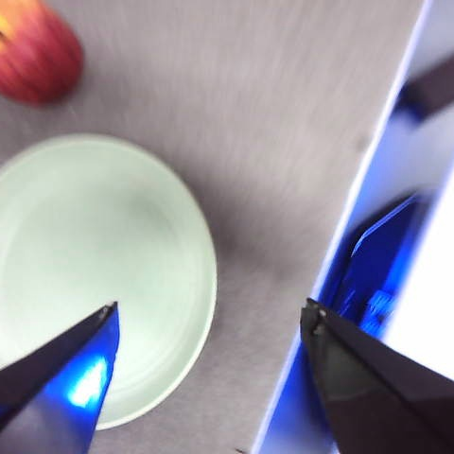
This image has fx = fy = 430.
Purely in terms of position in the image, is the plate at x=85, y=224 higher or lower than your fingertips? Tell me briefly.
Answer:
In the image, the plate at x=85, y=224 appears higher than the fingertips.
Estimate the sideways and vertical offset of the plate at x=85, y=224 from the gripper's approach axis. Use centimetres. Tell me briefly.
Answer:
Shift 9.6 cm left and 4.1 cm down.
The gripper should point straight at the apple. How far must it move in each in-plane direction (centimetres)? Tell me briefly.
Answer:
Jog 12.8 cm left and 8.3 cm up.
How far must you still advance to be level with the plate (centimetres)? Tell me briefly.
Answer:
Estimated 19.4 cm.
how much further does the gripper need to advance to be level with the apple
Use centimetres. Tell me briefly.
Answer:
I'd say 19.9 cm.
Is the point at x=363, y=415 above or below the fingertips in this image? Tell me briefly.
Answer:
The point at x=363, y=415 appears below the fingertips in the image.
